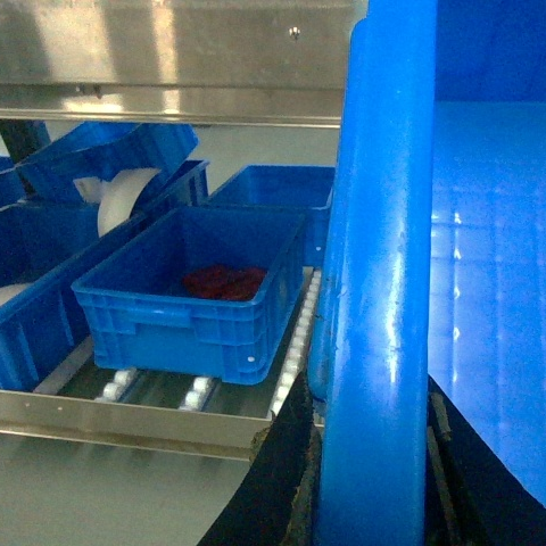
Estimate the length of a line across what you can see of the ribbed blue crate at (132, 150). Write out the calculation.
Physical size ≈ 47.9 cm
Endpoints: (23, 176), (194, 136)
Size in pixels = √((194 - 23)² + (176 - 136)²) = 176 px
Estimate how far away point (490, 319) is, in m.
0.236
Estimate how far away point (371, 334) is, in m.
0.075
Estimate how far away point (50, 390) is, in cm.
80.9
